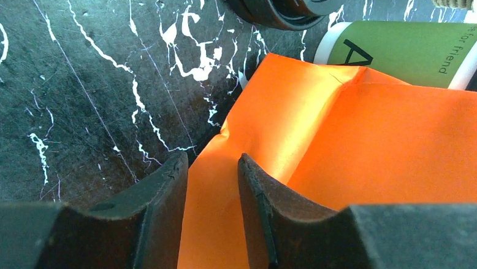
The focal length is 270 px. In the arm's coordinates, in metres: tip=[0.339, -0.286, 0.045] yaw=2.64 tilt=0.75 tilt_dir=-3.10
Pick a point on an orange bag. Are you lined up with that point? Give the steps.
Orange bag: at (364, 138)
Going straight down, the gripper lands at: (207, 152)
Offset right in the image ≈ 0.056 m
Offset up in the image ≈ 0.017 m
Image right, in the arm's axes = (cos(yaw), sin(yaw)) = (cos(2.64), sin(2.64)) = (-0.877, 0.481)
Image up, in the arm's axes = (-sin(yaw), cos(yaw)) = (-0.481, -0.877)
Move = offset right · image right + offset up · image up = 0.056 · (-0.877, 0.481) + 0.017 · (-0.481, -0.877) = (-0.057, 0.012) m
New position = tip + move = (0.339, -0.286) + (-0.057, 0.012) = (0.282, -0.274) m
Distance to move = √((-0.057)² + 0.012²) = 0.058 m
Lined up (within 0.02 m)? 0.058 ≥ 0.02, so no
